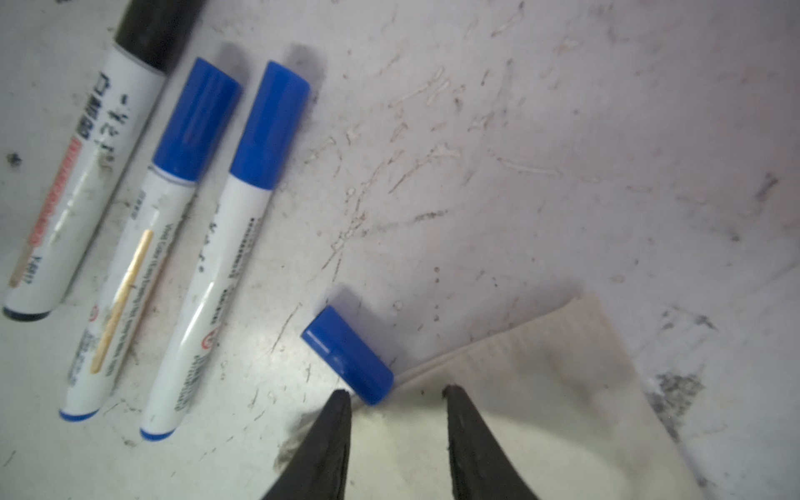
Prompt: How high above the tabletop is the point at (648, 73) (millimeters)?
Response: 0

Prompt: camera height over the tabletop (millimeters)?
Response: 96

